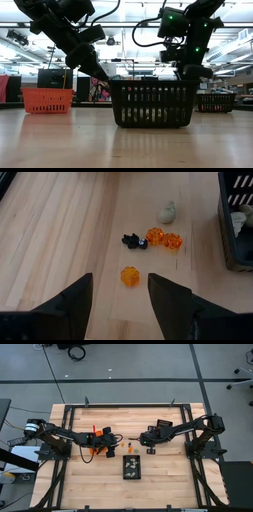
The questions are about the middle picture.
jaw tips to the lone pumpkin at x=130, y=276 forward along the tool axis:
7.0 cm
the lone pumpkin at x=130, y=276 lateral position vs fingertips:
right by 1.4 cm
